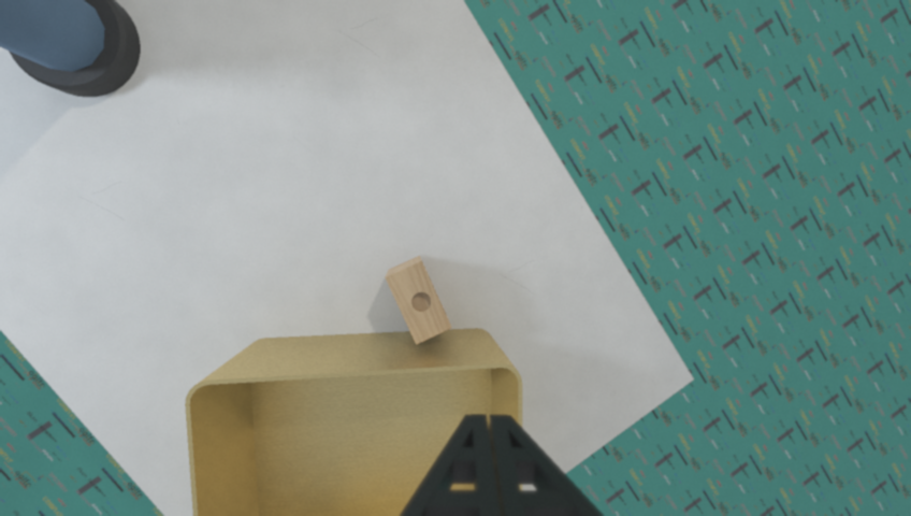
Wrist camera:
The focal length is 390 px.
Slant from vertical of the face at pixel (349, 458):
90°
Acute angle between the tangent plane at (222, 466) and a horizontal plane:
90°
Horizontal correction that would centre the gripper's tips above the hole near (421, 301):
1.8 centimeters
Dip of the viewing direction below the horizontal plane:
82°
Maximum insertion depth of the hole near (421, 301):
0.7 centimeters
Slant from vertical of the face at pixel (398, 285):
90°
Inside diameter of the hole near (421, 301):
1.6 centimeters
